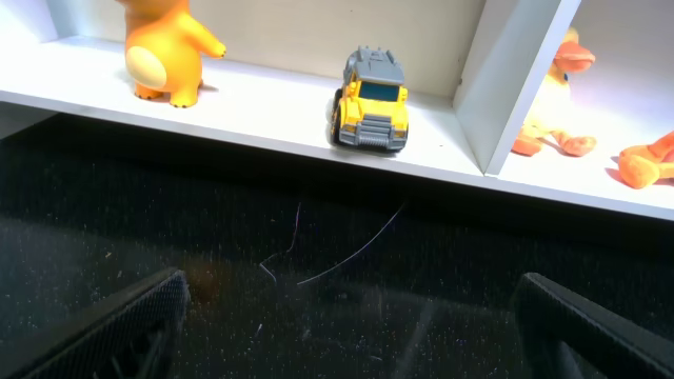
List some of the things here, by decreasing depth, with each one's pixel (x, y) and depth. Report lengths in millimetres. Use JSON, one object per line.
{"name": "plush duck toy", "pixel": [550, 113], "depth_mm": 336}
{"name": "orange dinosaur figurine", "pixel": [640, 166], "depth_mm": 309}
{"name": "orange dinosaur figurine", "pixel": [164, 45], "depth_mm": 293}
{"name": "yellow toy truck", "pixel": [369, 110], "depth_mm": 271}

